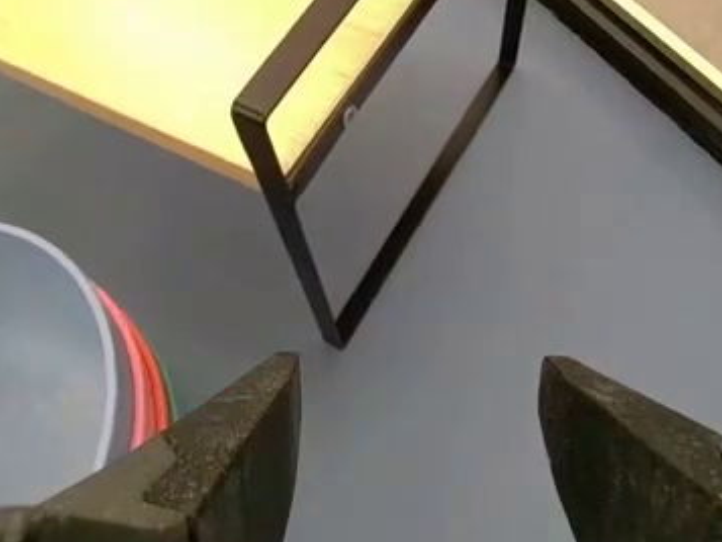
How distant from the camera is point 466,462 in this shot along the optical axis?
0.302m

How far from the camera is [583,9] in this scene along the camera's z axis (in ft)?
1.323

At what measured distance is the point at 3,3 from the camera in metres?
0.244

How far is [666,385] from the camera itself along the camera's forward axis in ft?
1.008

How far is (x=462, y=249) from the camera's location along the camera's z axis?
0.355 metres

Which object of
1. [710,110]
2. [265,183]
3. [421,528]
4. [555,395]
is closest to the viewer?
[555,395]

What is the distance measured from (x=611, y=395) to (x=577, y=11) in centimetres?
38.2

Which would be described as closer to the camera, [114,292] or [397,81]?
[114,292]

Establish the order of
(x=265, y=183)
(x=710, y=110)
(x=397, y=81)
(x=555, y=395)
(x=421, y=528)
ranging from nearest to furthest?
1. (x=555, y=395)
2. (x=265, y=183)
3. (x=421, y=528)
4. (x=710, y=110)
5. (x=397, y=81)

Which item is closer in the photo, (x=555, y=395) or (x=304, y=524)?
(x=555, y=395)

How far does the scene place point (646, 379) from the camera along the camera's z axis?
1.015 feet

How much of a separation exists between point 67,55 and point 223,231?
0.525 feet

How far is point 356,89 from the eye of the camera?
0.215 m

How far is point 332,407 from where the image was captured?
32.2 centimetres

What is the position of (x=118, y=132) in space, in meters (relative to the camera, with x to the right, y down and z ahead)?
(-0.157, -0.089, 0.423)

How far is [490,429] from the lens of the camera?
1.010ft

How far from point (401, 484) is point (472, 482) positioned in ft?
0.106

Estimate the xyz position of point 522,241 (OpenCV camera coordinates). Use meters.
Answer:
(0.087, -0.016, 0.352)

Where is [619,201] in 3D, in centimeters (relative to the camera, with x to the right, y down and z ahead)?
(14.1, -3.8, 35.7)

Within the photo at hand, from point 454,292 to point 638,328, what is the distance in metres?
0.092

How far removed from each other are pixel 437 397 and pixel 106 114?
194mm

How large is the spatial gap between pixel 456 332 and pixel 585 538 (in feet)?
0.796

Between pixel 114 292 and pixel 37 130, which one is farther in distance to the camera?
pixel 37 130
